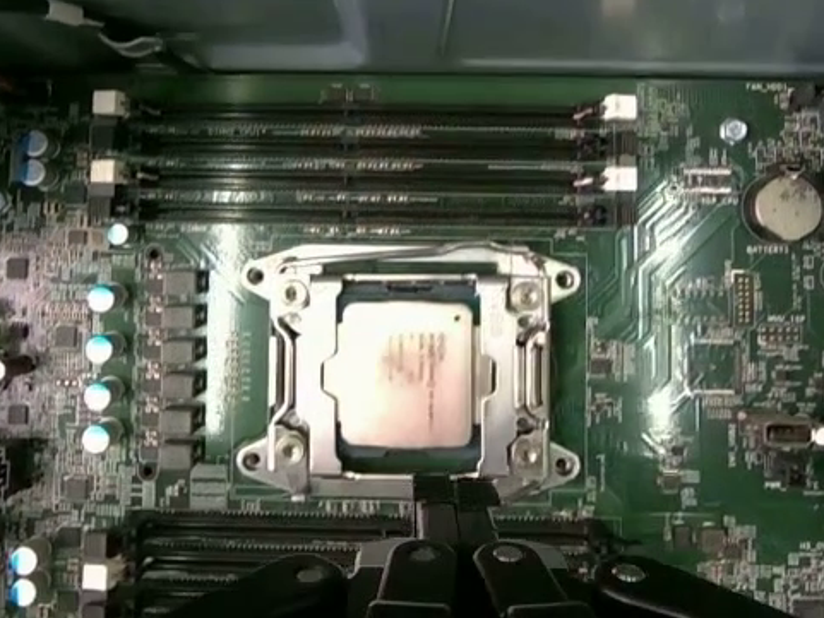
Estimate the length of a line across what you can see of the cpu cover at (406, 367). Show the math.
Physical size ≈ 8.3 cm
Edge pixels: (267, 366), (548, 370)
Size in pixels = √((548 - 267)² + (370 - 366)²) = 281 px
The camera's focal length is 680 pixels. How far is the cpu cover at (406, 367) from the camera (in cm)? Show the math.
Depth = focal length · physical size / size in pixels = 680 · 8.3 / 281 = 20.1 cm
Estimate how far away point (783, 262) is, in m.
0.206
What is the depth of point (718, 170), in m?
0.208
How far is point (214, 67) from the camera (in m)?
0.213
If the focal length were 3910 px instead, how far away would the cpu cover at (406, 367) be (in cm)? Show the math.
Depth = focal length · physical size / size in pixels = 3910 · 8.3 / 281 = 115.5 cm
